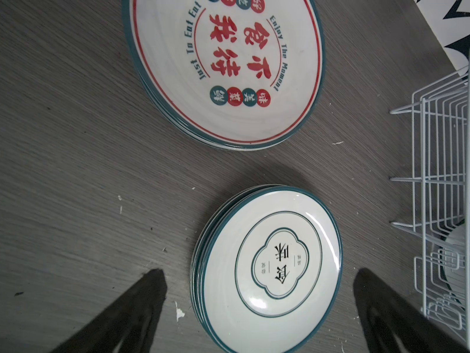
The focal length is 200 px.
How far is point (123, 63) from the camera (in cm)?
19.0
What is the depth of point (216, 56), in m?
0.193
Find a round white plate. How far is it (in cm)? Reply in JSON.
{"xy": [270, 269], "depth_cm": 21.6}
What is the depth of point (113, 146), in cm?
18.7
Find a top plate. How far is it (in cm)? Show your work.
Position in the image: (227, 59)
Edge pixels: (140, 74), (322, 74)
Size in the image = 322 - 140 = 182 px
True size ~ 18.4 cm
Distance from the camera = focal length * true size / size in the image = 200 * 18.4 / 182 = 20.2 cm
